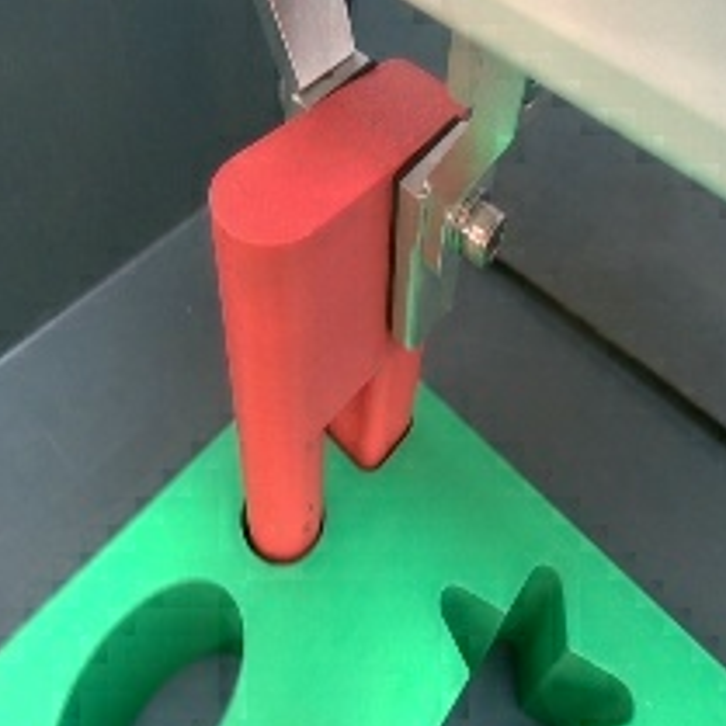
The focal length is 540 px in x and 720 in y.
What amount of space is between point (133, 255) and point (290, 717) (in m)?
0.223

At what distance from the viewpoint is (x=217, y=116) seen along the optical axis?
1.033 ft

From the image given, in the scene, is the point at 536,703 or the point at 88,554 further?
the point at 88,554

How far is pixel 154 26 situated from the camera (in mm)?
274

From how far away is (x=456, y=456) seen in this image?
188mm

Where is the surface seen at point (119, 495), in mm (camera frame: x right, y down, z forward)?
(-104, 42, 227)

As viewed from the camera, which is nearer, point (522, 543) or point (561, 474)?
point (522, 543)

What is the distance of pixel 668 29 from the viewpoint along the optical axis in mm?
65

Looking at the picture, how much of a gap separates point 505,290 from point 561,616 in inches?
6.58

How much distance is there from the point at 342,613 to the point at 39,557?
135mm

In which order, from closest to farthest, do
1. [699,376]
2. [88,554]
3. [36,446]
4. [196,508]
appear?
1. [196,508]
2. [88,554]
3. [36,446]
4. [699,376]

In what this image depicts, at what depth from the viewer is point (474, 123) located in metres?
0.114

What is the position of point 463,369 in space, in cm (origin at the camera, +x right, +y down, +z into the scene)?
(5.1, 0.3, 27.5)

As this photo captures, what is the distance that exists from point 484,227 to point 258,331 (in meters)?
0.049

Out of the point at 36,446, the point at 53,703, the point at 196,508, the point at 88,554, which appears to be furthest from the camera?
the point at 36,446

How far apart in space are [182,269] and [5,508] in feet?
0.412

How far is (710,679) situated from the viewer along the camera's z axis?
0.512 feet

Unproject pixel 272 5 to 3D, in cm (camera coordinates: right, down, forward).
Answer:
(-1.9, -5.7, 11.7)

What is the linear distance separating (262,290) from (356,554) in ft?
0.280

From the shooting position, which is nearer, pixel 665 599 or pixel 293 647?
pixel 293 647

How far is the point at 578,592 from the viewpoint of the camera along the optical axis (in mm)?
167

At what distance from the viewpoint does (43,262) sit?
0.870 feet

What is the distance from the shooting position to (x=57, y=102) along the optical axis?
9.88 inches
